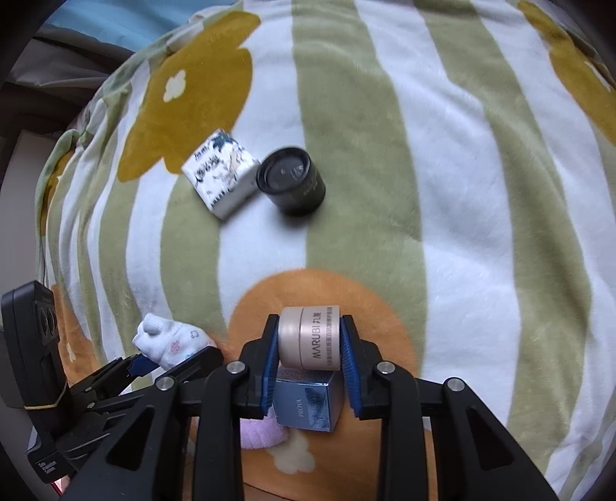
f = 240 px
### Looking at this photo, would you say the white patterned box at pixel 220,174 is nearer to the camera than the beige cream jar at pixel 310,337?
No.

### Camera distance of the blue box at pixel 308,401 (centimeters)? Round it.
I'd say 11 cm.

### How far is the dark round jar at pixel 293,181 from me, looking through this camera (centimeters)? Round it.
16 cm.

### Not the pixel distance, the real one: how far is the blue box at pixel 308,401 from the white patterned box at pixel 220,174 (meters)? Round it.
0.19 m or so.

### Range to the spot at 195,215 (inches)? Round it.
About 8 in.

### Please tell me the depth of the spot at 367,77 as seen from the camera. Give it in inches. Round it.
Maybe 7 in.

